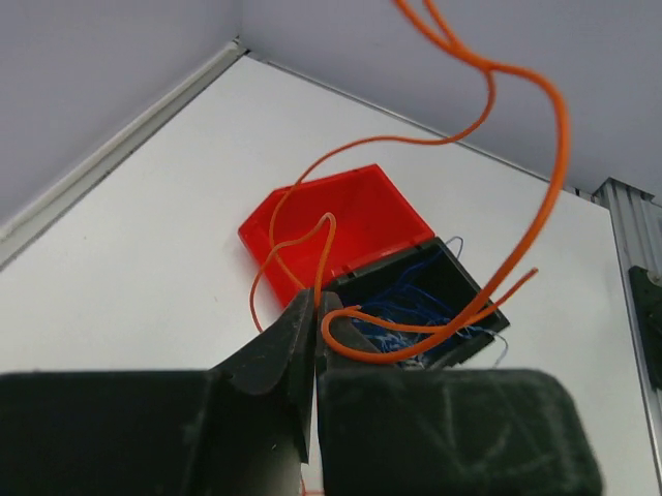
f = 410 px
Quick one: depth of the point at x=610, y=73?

The camera is 62.4 centimeters from the point at x=610, y=73.

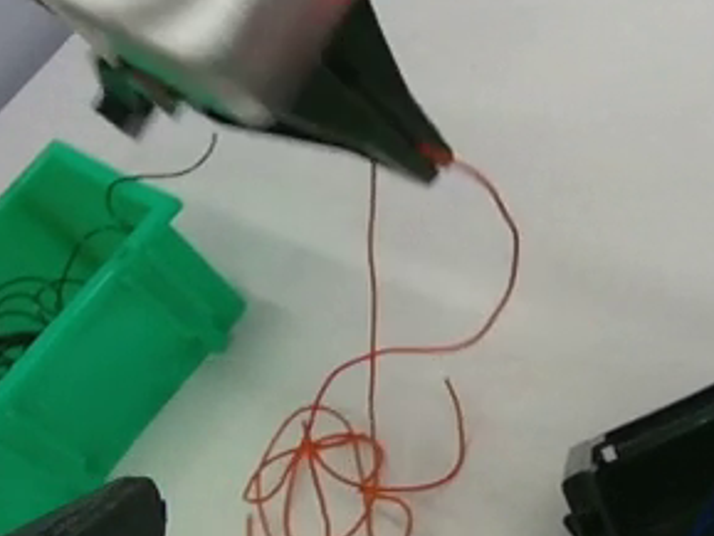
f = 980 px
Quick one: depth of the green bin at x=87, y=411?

The camera is 46.0 centimeters from the green bin at x=87, y=411.

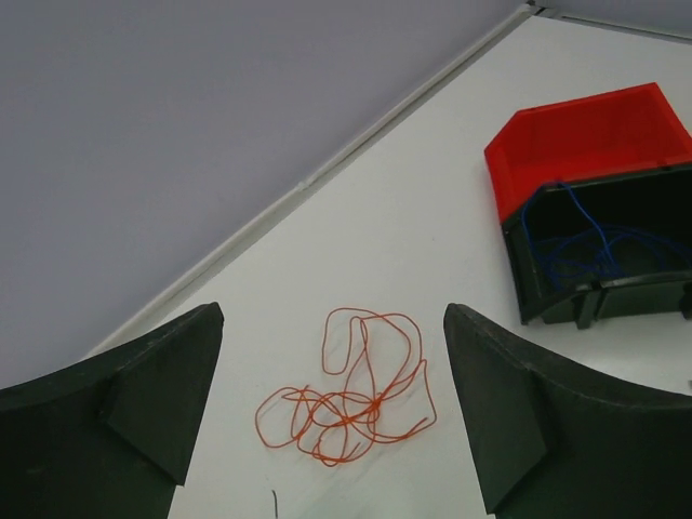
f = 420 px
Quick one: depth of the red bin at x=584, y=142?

The camera is 49.9 centimeters from the red bin at x=584, y=142.

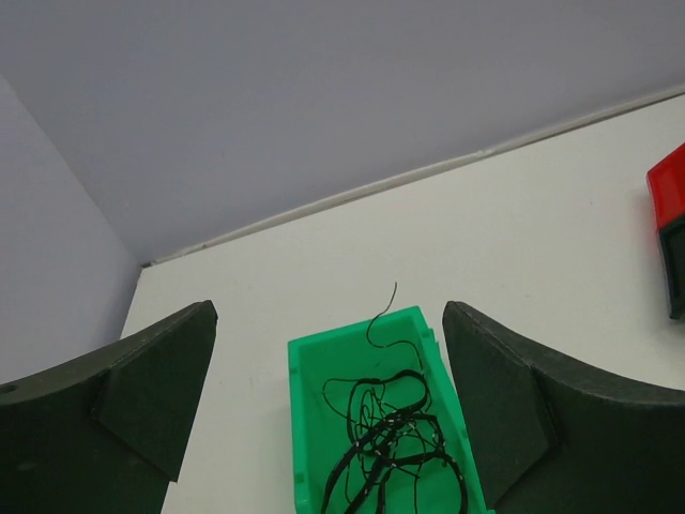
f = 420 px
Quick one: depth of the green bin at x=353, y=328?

The camera is 35.7 centimeters from the green bin at x=353, y=328.

